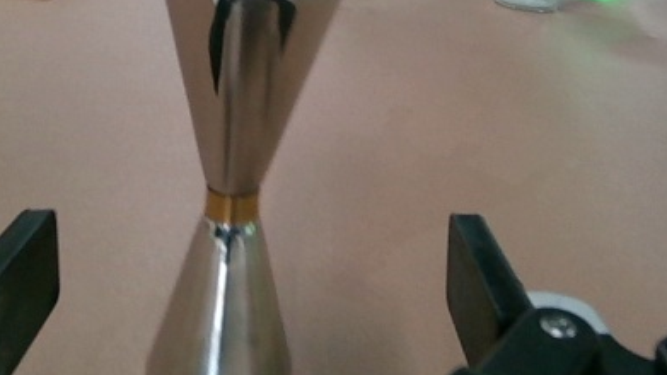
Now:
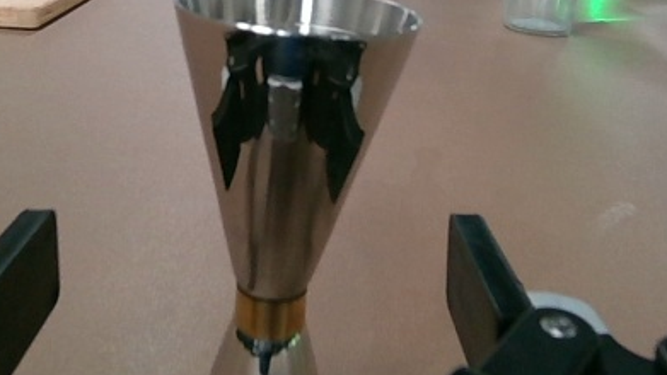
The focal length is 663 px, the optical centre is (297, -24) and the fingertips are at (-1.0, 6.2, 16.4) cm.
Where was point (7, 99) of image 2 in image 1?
[28, 56]
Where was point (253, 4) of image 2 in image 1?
out of view
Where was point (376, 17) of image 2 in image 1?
out of view
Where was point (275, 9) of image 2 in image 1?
out of view
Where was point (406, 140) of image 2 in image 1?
[383, 100]
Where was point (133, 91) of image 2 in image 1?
[140, 51]
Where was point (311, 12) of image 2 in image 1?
out of view
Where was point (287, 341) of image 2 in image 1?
[242, 227]
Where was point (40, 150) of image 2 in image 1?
[56, 99]
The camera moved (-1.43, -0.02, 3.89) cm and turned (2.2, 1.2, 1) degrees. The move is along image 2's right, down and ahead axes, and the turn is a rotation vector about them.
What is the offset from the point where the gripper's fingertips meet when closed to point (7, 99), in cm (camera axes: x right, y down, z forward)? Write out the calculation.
In image 1: (28, 56)
Lens distortion: small, but the shift is too small to rely on once the turn is undone
Depth by eye: about 37.1 cm
Right of the camera = (x - centre x) * depth / focal length = (7 - 297) * 37.1 / 663 = -16.2 cm
Down from the camera = (y - centre y) * depth / focal length = (99 - (-24)) * 37.1 / 663 = 6.9 cm
Offset = (right, down, depth) - fingertips = (-16.2, 6.9, 37.1) - (-1.0, 6.2, 16.4) = (-15.2, 0.7, 20.7) cm
Would closing now pinch that exact spot? no
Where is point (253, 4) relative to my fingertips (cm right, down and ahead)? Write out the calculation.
In image 1: out of view, so can't triangulate
Depth by eye: about 17.0 cm
Right of the camera = (x - centre x) * depth / focal length = (253 - 297) * 17.0 / 663 = -1.1 cm
Down from the camera = (y - centre y) * depth / focal length = (4 - (-24)) * 17.0 / 663 = 0.7 cm
Offset = (right, down, depth) - fingertips = (-1.1, 0.7, 17.0) - (-1.0, 6.2, 16.4) = (-0.1, -5.5, 0.6) cm
Would closing now pinch that exact spot? no
